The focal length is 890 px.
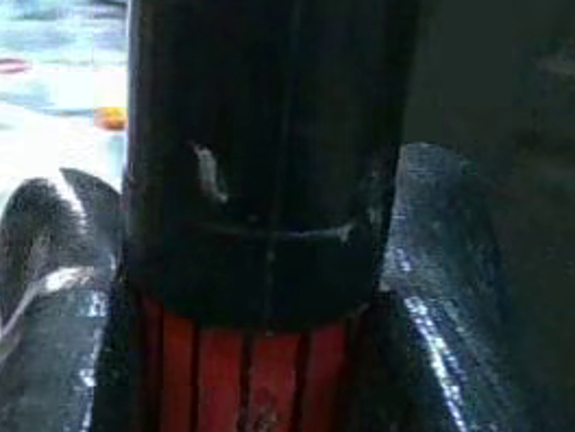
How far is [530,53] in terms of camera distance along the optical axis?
901 mm

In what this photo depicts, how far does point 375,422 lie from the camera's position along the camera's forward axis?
0.239 feet

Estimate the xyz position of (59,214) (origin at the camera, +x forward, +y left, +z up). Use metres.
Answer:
(0.090, 0.024, 0.000)

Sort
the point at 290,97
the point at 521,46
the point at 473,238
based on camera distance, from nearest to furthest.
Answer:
the point at 290,97, the point at 473,238, the point at 521,46

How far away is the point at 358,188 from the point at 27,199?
4.7 centimetres

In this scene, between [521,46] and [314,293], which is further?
[521,46]

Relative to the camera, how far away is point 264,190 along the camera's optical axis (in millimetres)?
67

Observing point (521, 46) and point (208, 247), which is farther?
point (521, 46)

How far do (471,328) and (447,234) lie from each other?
1.4 centimetres

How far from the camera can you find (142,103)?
0.226 ft

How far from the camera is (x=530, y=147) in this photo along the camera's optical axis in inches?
36.92

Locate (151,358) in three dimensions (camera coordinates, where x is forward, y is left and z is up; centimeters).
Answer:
(7.8, 1.2, -1.3)

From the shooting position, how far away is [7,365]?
0.067 m

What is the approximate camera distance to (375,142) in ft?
0.227

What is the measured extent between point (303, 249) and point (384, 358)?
11mm

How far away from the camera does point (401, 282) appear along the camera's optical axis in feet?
0.255

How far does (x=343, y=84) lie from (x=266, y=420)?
30 mm

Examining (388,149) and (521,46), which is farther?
(521,46)

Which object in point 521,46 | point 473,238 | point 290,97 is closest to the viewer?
point 290,97

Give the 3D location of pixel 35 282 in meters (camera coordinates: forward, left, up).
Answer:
(0.080, 0.023, -0.006)

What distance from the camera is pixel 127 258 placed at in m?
0.077
